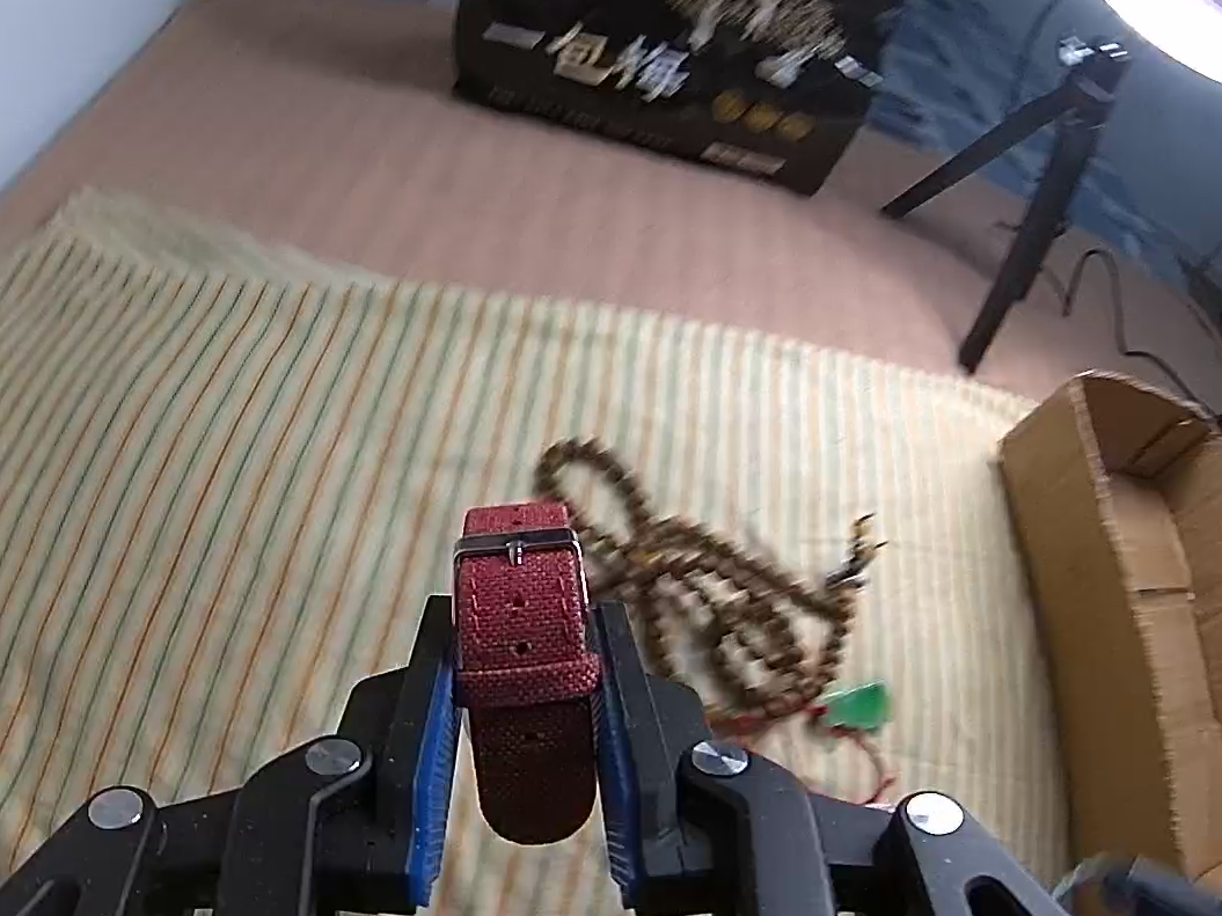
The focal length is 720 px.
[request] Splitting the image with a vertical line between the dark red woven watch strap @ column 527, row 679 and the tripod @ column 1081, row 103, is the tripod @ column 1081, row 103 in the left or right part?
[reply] Right
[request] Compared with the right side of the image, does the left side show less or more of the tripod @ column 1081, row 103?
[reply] Less
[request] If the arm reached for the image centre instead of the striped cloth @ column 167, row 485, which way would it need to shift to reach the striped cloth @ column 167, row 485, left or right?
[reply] Left
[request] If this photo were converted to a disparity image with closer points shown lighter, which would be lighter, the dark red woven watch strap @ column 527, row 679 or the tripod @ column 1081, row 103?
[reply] The dark red woven watch strap
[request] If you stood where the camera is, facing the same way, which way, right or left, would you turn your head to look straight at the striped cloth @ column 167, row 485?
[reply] Left
